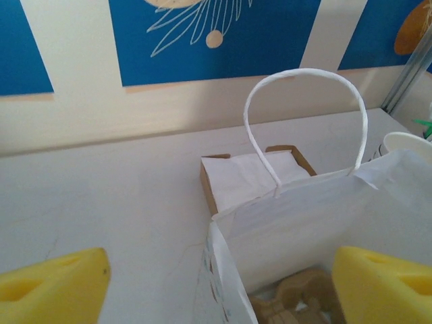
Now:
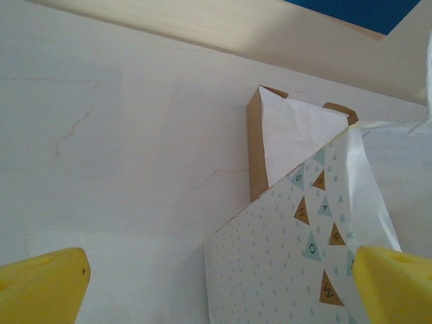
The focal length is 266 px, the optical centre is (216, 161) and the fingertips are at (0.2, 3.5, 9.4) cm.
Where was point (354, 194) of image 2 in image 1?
[223, 277]
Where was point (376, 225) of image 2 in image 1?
[238, 300]
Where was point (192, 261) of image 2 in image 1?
out of view
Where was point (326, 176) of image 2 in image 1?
[211, 263]
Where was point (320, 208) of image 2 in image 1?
[216, 290]
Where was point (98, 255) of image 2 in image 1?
out of view
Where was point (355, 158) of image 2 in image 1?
[219, 248]
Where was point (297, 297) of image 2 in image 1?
out of view
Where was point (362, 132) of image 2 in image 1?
[224, 220]
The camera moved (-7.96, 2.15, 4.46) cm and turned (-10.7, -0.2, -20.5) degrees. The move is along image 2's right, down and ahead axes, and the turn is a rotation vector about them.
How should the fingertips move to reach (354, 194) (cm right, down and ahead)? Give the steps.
Match in image 1: (223, 277)
Lens distortion: small
Without the rotation = (223, 277) rotated by (10.7, 0.2, 20.5) degrees = (193, 218)
Parallax in x = 193 − 354 = -161 px
Pixels from centre = 193 − 216 = -23 px
Depth = (focal length × move right − pixels from centre × move ahead) / parallax = (266 × (-7.96) − (-23) × 4.46) / (-161) = (-2117.36 − (-102.58)) / (-161) = -2014.78 / (-161) = 12.5 cm
Right of the camera = (x − centre x) × depth / focal length = (354 − 216) × 12.5 / 266 = 6.5 cm
Down from the camera = (y − centre y) × depth / focal length = (194 − 161) × 12.5 / 266 = 1.6 cm
From the fingertips = (right, down, depth) − fingertips = (6.5, 1.6, 12.5) − (0.2, 3.5, 9.4) = (6.3, -1.9, 3.1) cm
If I closed now, would that point be between the fingertips? no
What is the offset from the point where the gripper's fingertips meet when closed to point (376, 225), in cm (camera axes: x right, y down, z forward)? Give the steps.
Match in image 1: (238, 300)
Lens distortion: small
Without the rotation = (238, 300) rotated by (10.7, 0.2, 20.5) degrees = (199, 242)
Parallax in x = 199 − 376 = -177 px
Pixels from centre = 199 − 216 = -17 px
Depth = (focal length × move right − pixels from centre × move ahead) / parallax = (266 × (-7.96) − (-17) × 4.46) / (-177) = (-2117.36 − (-75.82)) / (-177) = -2041.54 / (-177) = 11.5 cm
Right of the camera = (x − centre x) × depth / focal length = (376 − 216) × 11.5 / 266 = 6.9 cm
Down from the camera = (y − centre y) × depth / focal length = (225 − 161) × 11.5 / 266 = 2.8 cm
From the fingertips = (right, down, depth) − fingertips = (6.9, 2.8, 11.5) − (0.2, 3.5, 9.4) = (6.7, -0.7, 2.1) cm
If I closed now, would that point be between the fingertips? no
